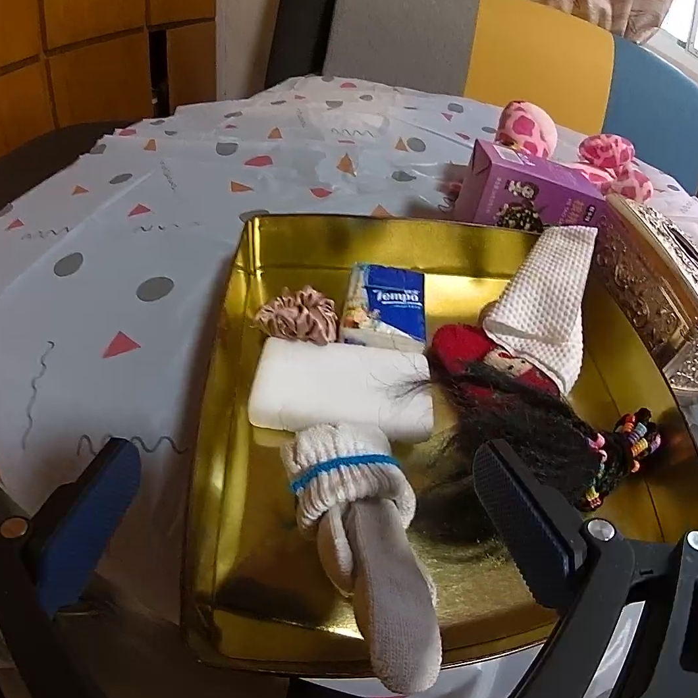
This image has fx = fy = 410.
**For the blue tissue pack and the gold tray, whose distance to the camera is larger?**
the blue tissue pack

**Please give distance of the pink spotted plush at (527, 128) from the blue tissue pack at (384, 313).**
29.1 centimetres

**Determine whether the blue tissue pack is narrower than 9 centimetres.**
yes

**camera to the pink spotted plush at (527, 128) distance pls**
34.6 centimetres

